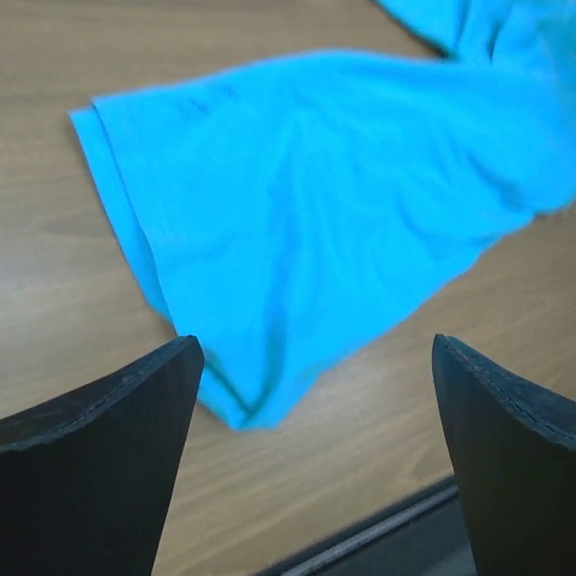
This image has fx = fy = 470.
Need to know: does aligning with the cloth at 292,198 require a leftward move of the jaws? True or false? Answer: true
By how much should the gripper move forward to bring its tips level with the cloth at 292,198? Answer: 0.178 m or so.
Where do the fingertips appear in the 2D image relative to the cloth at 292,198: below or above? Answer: In the 2D image, the fingertips are below the cloth at 292,198.
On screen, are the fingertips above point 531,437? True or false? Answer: True.
